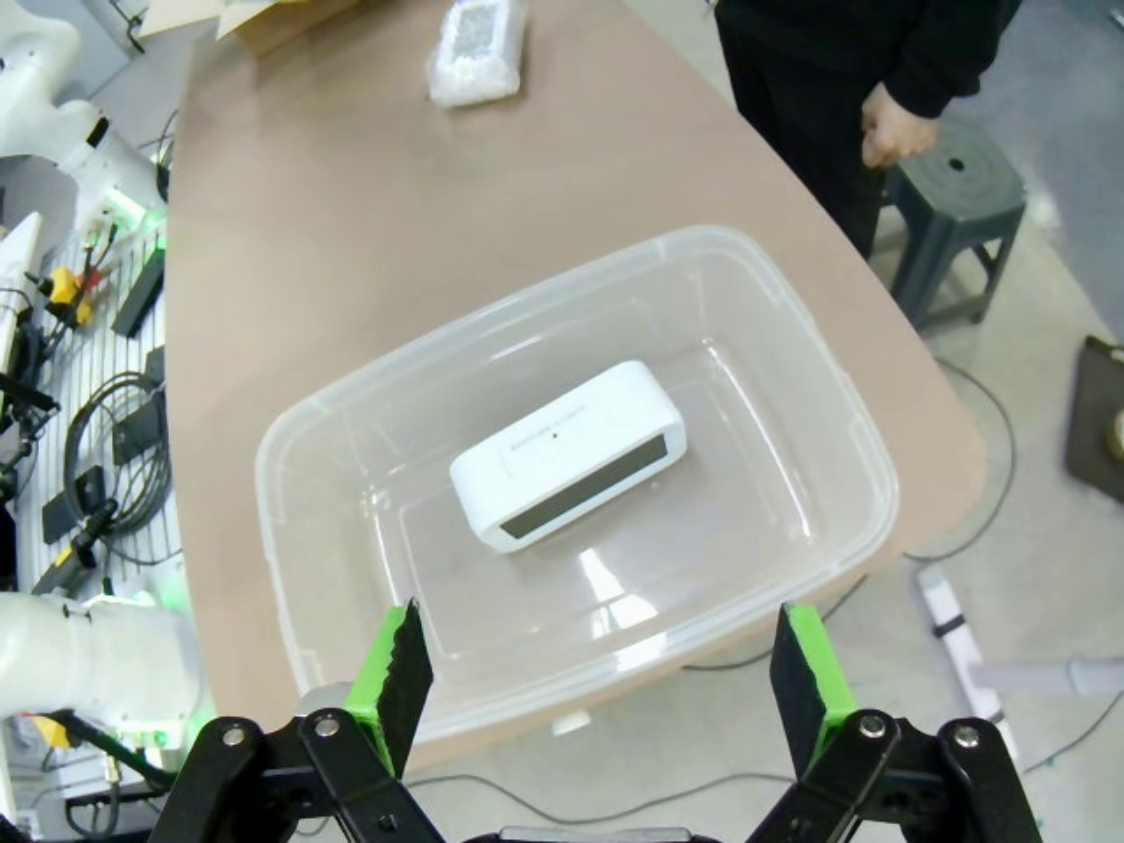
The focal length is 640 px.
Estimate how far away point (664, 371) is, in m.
0.43
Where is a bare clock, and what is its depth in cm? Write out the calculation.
Position in the image: (566, 453)
Edge pixels: (466, 516), (670, 399)
Size in pixels = sqrt((670 - 466)**2 + (516 - 399)**2) = 235 px
Real size ~ 13.3 cm
Distance = focal length * real size / size in pixels = 640 * 13.3 / 235 = 36.2 cm
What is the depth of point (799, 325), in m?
0.32
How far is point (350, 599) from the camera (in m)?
0.40
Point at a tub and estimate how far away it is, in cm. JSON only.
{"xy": [299, 475], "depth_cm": 38.2}
